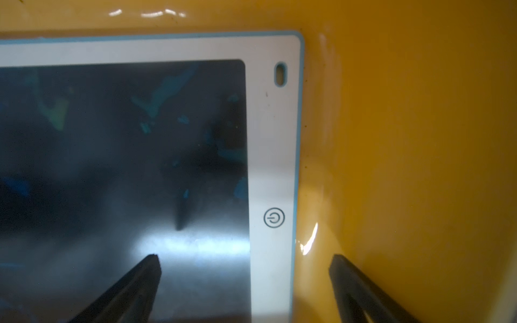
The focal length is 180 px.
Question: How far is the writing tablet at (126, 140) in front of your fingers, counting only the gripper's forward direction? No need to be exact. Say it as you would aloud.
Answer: Fourteen millimetres

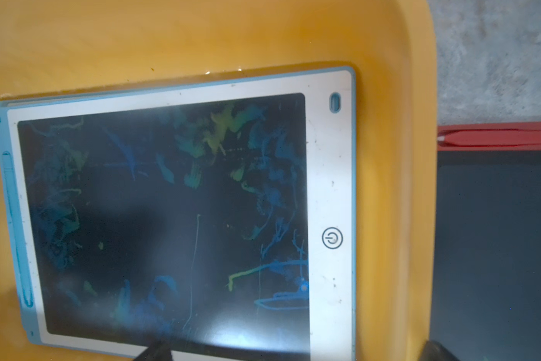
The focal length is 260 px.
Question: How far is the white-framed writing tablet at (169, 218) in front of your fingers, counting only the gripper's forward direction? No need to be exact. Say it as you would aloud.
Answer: Eighty-one millimetres

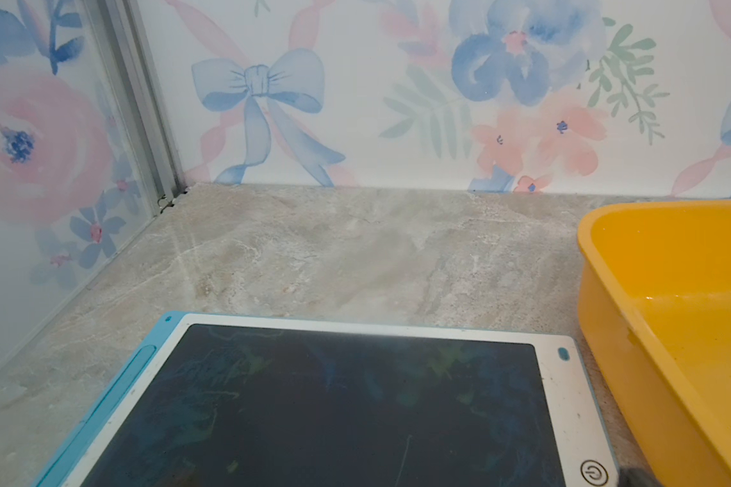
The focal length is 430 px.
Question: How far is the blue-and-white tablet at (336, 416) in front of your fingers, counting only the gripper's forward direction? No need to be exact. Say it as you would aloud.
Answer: One hundred seven millimetres

